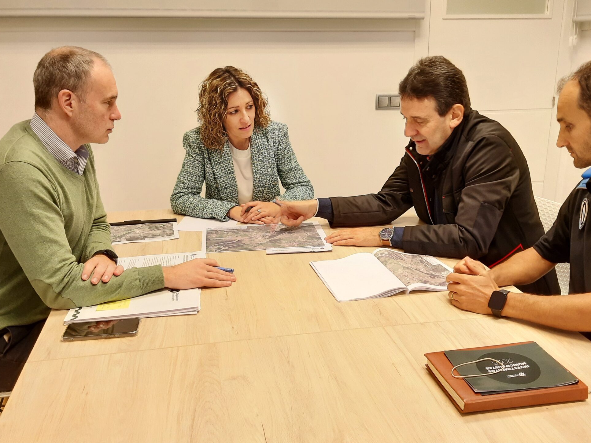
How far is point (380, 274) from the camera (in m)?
1.63
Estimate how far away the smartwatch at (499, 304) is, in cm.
135.5
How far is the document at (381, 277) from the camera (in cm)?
164.1
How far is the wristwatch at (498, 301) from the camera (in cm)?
135.5
